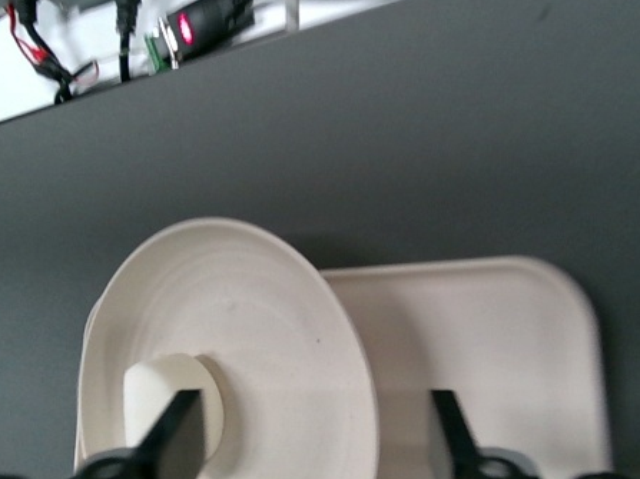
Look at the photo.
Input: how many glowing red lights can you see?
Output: There is one glowing red light.
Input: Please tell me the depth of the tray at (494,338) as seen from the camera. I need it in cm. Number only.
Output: 25.5
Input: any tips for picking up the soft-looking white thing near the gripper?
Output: Grip it gently, don't squash it.
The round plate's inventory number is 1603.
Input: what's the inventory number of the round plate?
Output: The round plate's inventory number is 1603.
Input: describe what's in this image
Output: A gripper is over a round off-white plate holding a white rounded item, with a rectangular off-white tray beneath it on a dark grey surface and some cables and electronics at the top left.
